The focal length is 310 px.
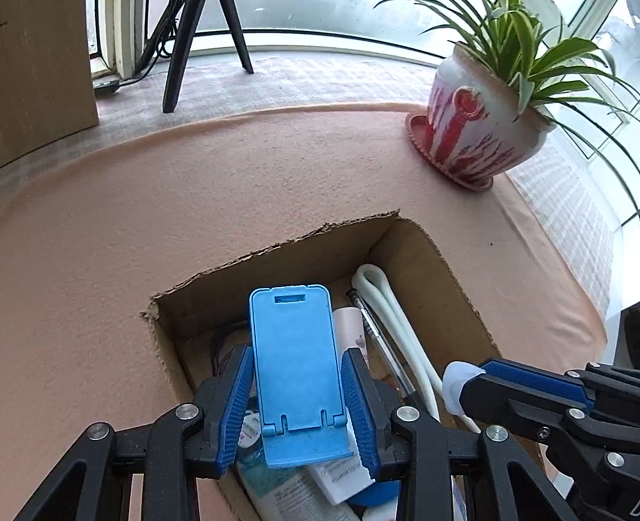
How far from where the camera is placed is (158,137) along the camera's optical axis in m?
0.224

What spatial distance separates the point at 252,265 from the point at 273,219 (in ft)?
0.261

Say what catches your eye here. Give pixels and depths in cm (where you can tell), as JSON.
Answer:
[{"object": "black tripod", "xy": [188, 28]}, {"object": "pink-covered table", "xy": [97, 282], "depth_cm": 15.4}, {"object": "potted spider plant", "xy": [485, 123], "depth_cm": 22.2}, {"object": "open cardboard box", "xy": [276, 253], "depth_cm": 14.9}, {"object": "blue folding phone stand", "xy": [294, 367], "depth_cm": 11.5}]

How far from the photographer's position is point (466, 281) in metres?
0.255

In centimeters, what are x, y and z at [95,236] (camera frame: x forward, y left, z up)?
(16.7, 15.2, 1.8)

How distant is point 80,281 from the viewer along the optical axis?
0.150 meters

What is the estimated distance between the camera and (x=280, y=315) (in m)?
0.124

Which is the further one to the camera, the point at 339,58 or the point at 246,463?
the point at 339,58

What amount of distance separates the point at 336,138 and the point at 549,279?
1.035 feet

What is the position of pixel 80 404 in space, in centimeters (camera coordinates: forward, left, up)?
(11.8, 13.3, -8.1)

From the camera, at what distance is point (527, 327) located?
0.846 feet

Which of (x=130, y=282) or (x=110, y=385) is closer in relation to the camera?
(x=110, y=385)

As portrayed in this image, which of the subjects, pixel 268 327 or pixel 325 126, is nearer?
pixel 268 327

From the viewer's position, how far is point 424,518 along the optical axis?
0.041 meters

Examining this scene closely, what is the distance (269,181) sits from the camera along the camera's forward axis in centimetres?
23.6

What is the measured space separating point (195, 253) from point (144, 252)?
0.115 feet

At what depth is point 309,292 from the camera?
0.131 m

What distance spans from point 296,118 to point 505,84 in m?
0.207
